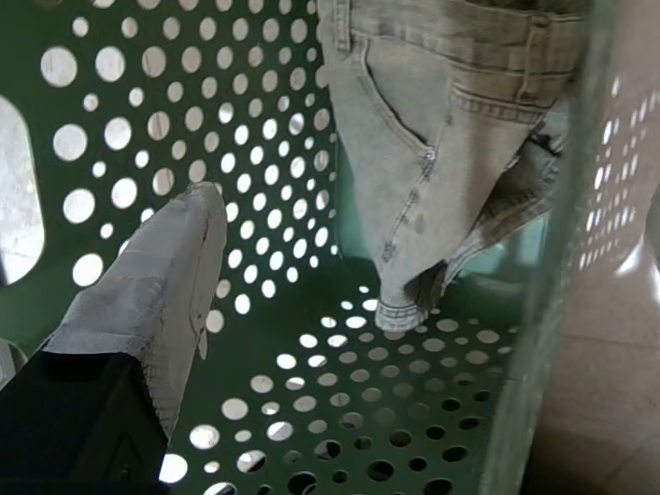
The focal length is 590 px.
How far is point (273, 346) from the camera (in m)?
0.468
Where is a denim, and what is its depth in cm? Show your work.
Location: (437, 191)
Edge pixels: (339, 134), (567, 90)
Size in the image = sqrt((567 - 339)^2 + (134 - 90)^2) = 232 px
Real size ≈ 17.6 cm
Distance from the camera = focal length * real size / size in the image = 590 * 17.6 / 232 = 44.8 cm
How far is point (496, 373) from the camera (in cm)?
45.4
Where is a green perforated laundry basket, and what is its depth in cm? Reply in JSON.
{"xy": [353, 434], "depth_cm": 39.9}
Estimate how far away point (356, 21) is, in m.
0.387
